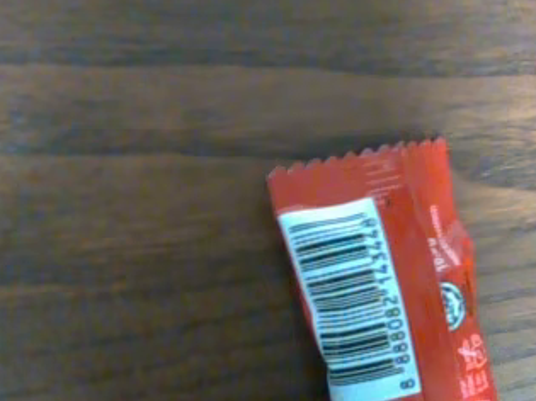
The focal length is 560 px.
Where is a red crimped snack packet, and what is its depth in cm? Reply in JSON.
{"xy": [378, 240], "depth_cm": 8.6}
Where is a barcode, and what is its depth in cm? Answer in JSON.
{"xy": [336, 240], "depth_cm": 8.6}
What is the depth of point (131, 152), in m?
0.089
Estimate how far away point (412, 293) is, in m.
0.088
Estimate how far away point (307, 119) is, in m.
0.093
